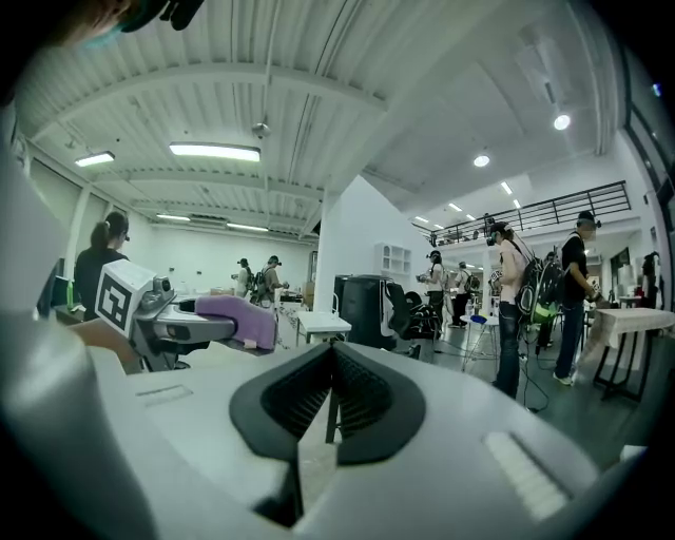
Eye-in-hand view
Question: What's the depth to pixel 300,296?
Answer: 3.42 m

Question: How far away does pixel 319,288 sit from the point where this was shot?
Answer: 2.29 m

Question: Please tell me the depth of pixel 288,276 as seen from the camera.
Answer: 4.90 m

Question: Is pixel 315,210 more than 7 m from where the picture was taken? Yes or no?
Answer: No

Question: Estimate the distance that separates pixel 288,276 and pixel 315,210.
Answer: 2.44 m

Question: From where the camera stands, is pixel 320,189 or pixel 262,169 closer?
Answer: Pixel 262,169

